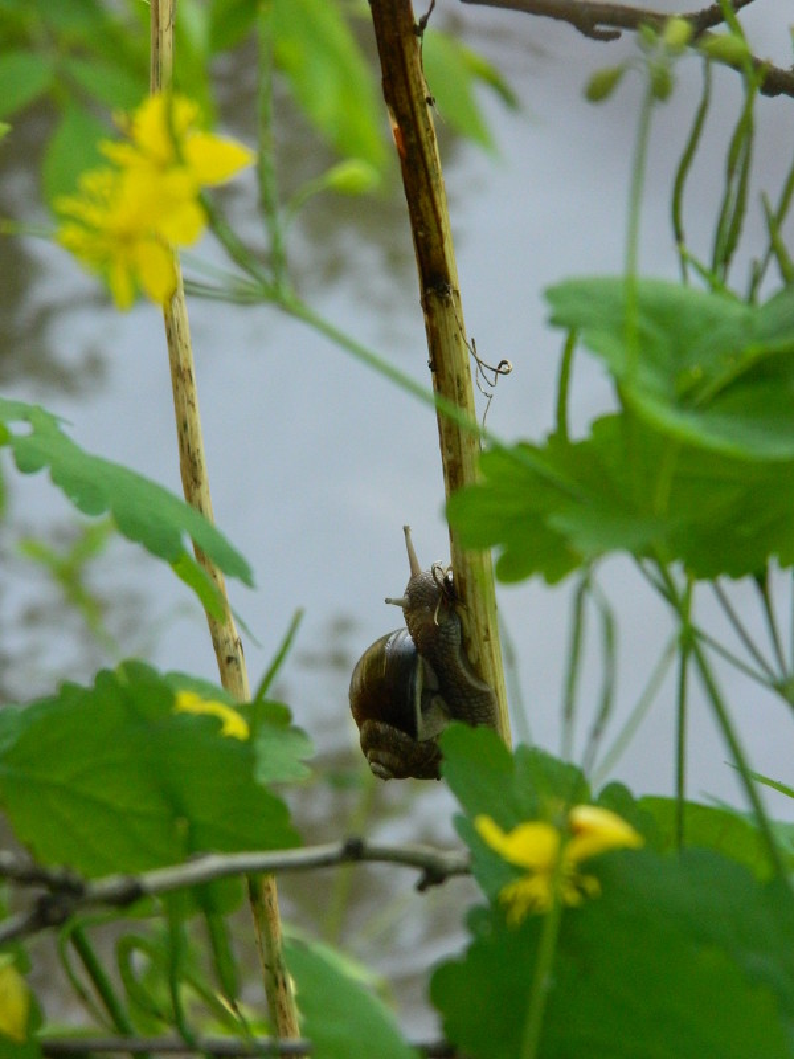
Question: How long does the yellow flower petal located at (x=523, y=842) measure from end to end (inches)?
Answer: 0.5

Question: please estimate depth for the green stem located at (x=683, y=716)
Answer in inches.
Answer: 10.9

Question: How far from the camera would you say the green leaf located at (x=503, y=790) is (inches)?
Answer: 11.1

